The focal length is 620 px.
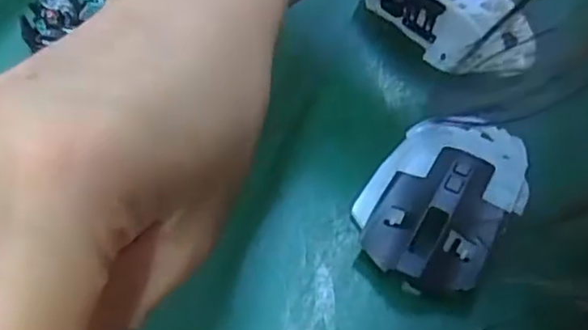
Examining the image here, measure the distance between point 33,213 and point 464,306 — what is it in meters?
0.219

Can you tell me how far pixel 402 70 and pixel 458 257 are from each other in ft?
0.477

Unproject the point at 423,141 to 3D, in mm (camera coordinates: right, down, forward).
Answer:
(63, -11, 316)

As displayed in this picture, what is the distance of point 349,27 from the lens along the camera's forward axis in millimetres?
420

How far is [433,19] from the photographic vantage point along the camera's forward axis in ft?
1.280

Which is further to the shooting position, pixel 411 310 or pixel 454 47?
pixel 454 47

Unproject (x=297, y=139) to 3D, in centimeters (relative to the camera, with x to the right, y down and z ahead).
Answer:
(0.2, -1.3, 34.9)

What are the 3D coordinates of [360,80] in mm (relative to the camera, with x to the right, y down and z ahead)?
(40, -50, 388)

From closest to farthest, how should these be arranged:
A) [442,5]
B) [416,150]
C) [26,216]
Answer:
[26,216] → [416,150] → [442,5]

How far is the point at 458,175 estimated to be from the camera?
290 mm

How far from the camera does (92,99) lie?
0.382ft

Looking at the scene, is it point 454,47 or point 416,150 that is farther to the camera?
point 454,47

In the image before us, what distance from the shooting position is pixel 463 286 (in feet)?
0.925

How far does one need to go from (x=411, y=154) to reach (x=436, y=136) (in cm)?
2.0

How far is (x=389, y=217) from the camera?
0.297 meters

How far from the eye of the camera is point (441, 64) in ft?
1.286

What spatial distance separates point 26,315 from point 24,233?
0.014m

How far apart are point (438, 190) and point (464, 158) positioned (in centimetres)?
2.1

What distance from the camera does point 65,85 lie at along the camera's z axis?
11.8cm

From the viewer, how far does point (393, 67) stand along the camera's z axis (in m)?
0.395

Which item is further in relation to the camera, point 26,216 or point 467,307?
point 467,307

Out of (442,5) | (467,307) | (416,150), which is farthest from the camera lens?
(442,5)
